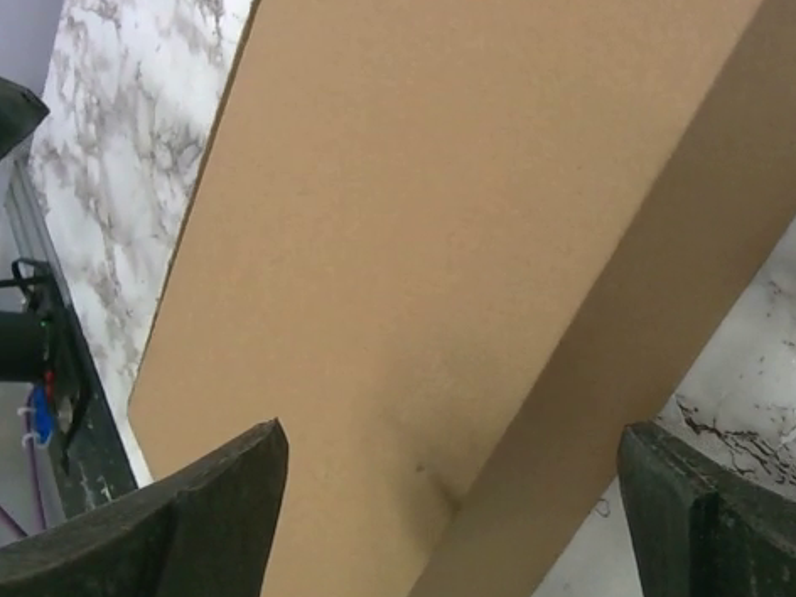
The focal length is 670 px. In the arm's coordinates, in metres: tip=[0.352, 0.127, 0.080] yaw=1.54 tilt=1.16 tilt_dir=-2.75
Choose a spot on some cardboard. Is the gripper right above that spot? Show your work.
Cardboard: pixel (503, 171)
Where the gripper would land: (469, 433)
Offset right in the picture: about 0.012 m
Offset up in the picture: about 0.058 m
Picture right, in the arm's axes = (cos(yaw), sin(yaw)) = (cos(1.54), sin(1.54)) = (0.031, 1.000)
Picture up, in the arm's axes = (-sin(yaw), cos(yaw)) = (-1.000, 0.031)
Move = offset right * picture right + offset up * picture up = 0.012 * (0.031, 1.000) + 0.058 * (-1.000, 0.031) = (-0.058, 0.014) m
Target = tip + move = (0.352, 0.127) + (-0.058, 0.014) = (0.294, 0.141) m
Distance to move = sqrt((-0.058)^2 + 0.014^2) = 0.060 m
Lined up (within 0.02 m)? 0.060 >= 0.02, so no
